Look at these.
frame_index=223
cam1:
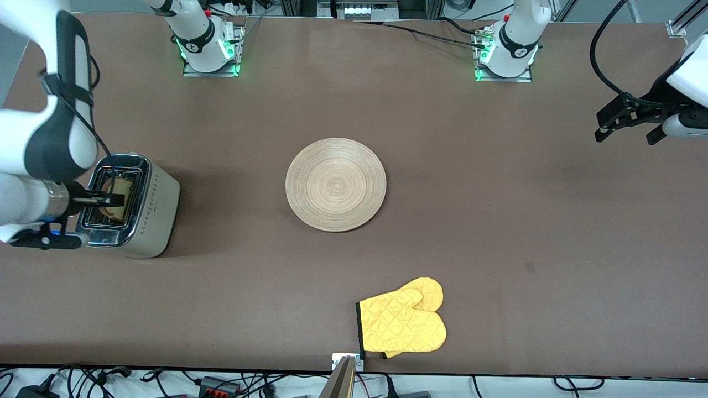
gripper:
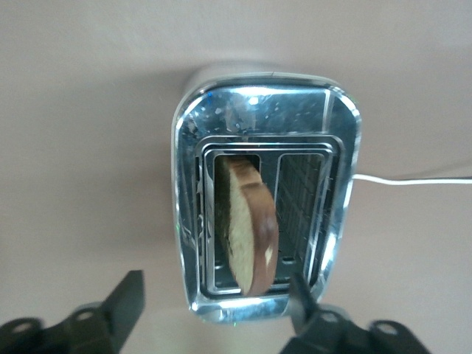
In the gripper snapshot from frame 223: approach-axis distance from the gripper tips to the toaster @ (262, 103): 0.056 m
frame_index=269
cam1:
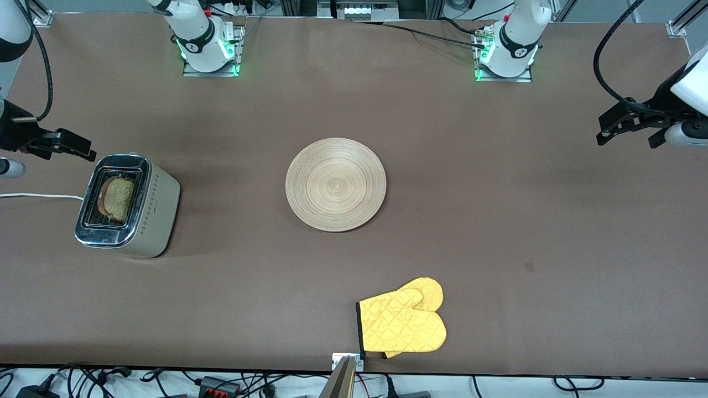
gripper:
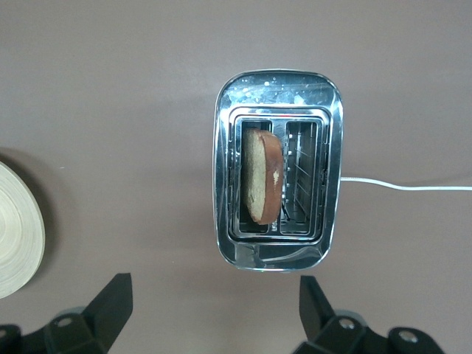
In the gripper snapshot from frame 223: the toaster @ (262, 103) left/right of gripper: right
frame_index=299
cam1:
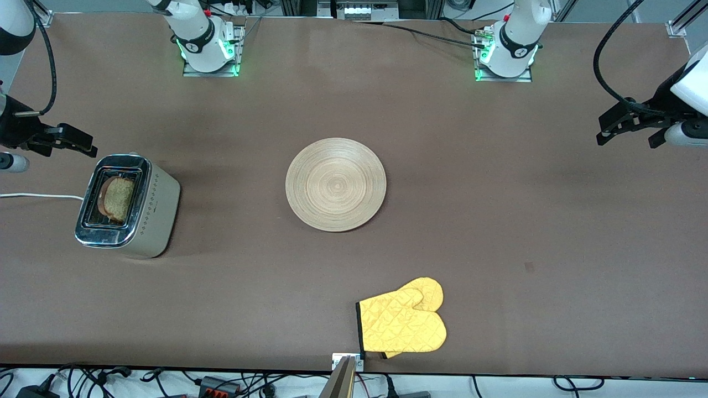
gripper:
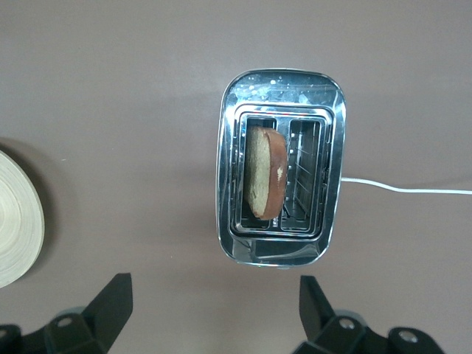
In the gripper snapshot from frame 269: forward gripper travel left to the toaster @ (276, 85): 0.178 m
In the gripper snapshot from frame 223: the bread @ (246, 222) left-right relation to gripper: right
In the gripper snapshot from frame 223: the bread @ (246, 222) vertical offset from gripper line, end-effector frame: up: 0.022 m
